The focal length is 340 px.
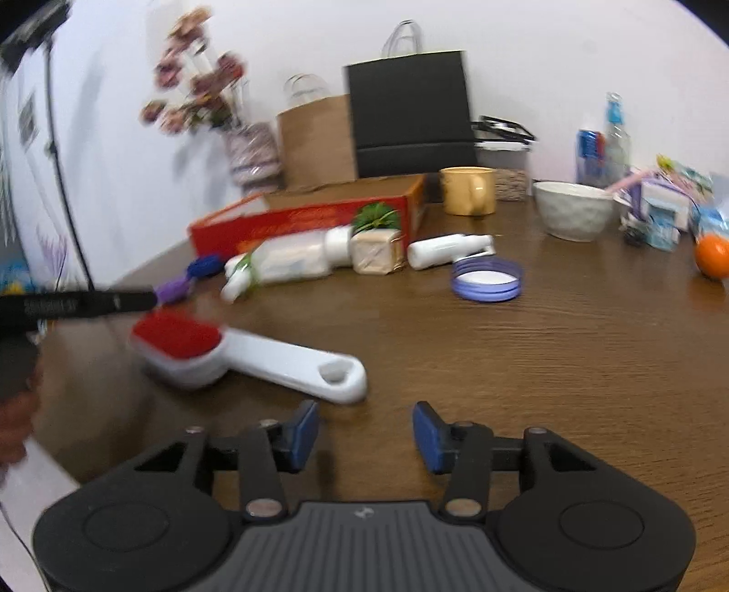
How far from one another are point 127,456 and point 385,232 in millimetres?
303

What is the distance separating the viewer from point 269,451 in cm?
7.9

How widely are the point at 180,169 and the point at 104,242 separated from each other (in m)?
0.679

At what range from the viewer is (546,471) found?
0.214 feet

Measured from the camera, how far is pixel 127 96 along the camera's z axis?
77.0 cm

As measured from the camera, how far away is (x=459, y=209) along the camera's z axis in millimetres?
525

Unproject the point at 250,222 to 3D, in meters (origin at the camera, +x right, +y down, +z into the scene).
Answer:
(-0.152, -0.139, 0.413)

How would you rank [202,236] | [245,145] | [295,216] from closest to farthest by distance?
1. [295,216]
2. [202,236]
3. [245,145]

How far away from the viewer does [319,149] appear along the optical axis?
2.280 ft

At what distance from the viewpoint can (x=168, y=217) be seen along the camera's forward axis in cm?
100.8

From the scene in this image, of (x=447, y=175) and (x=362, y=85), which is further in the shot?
(x=362, y=85)

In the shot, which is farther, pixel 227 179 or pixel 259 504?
pixel 227 179

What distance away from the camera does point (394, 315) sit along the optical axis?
272 mm

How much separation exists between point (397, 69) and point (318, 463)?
68.9cm

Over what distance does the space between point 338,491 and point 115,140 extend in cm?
143.7

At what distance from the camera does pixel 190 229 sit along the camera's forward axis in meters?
0.441

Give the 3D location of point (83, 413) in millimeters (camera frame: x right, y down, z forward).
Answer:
(-245, 74, 211)

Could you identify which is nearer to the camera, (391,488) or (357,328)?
(391,488)

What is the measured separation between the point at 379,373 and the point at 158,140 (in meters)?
1.155

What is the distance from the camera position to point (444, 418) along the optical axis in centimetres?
17.4

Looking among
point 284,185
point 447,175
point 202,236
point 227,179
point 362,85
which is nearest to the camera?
point 202,236

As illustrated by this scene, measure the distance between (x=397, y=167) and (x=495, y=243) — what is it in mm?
340

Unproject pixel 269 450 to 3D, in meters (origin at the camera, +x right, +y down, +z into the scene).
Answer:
(-0.024, 0.031, 0.079)
